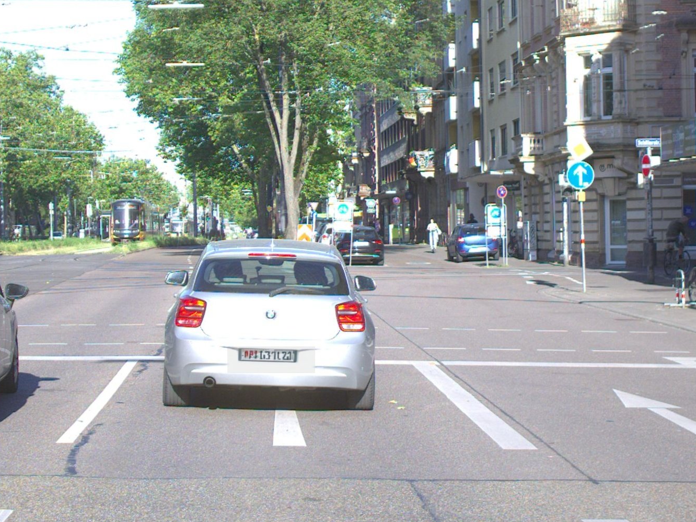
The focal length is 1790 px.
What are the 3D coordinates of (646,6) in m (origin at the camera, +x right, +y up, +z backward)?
(9.73, 8.24, -58.61)

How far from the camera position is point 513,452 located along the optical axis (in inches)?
500

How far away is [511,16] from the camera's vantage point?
80.1 metres

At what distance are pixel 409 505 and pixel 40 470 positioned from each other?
2541mm

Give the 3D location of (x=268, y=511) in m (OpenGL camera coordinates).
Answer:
(-0.43, -1.36, -9.76)

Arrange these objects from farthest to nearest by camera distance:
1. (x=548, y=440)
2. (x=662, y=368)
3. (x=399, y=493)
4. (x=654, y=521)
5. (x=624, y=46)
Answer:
(x=624, y=46)
(x=662, y=368)
(x=548, y=440)
(x=399, y=493)
(x=654, y=521)

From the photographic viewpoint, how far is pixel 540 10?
72.1 meters

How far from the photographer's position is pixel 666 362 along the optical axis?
21179mm

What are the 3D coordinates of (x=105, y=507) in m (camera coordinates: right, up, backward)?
(-1.33, -1.35, -9.83)

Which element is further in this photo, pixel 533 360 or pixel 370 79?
pixel 370 79

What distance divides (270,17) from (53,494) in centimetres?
6413

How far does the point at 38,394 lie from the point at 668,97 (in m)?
45.0

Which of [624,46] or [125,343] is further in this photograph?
[624,46]

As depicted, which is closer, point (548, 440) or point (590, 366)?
point (548, 440)

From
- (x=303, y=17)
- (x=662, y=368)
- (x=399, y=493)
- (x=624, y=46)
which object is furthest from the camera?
(x=303, y=17)

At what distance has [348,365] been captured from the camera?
47.2 ft

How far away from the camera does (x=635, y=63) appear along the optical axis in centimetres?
5816

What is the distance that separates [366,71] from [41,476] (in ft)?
207

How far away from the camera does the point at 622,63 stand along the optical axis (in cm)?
5900

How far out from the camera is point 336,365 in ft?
47.1

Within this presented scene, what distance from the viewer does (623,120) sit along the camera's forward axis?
192 feet

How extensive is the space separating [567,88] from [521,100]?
11167 mm

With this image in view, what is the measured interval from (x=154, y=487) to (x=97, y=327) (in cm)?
1547
